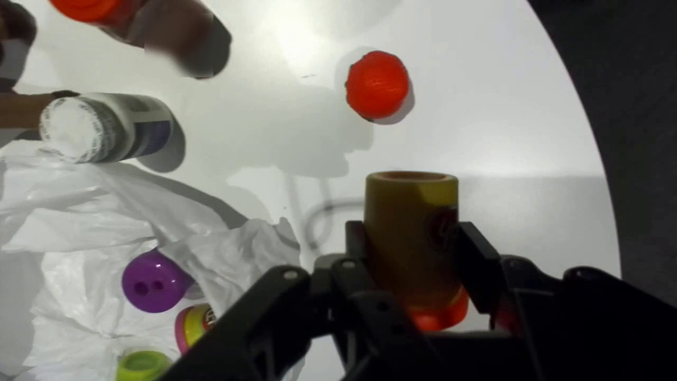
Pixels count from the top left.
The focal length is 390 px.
farther from camera: the red lid at (439, 315) or the surface at (275, 46)?
Answer: the surface at (275, 46)
So how far is the red lid at (439, 315) from the surface at (144, 122), in m?
Answer: 0.232 m
Which has the lower depth value, the surface at (160, 192) or the surface at (154, 171)?
Answer: the surface at (160, 192)
the depth at the surface at (147, 185), in m?
Answer: 0.274 m
between the surface at (603, 244) and the surface at (144, 122) which is further from camera
Answer: the surface at (603, 244)
Measure the surface at (154, 171) to the surface at (603, 244), straight line. Give it in m.
Answer: 0.373 m
Guess how far the surface at (317, 238) is from the lens. Give it in m.
Answer: 0.329 m
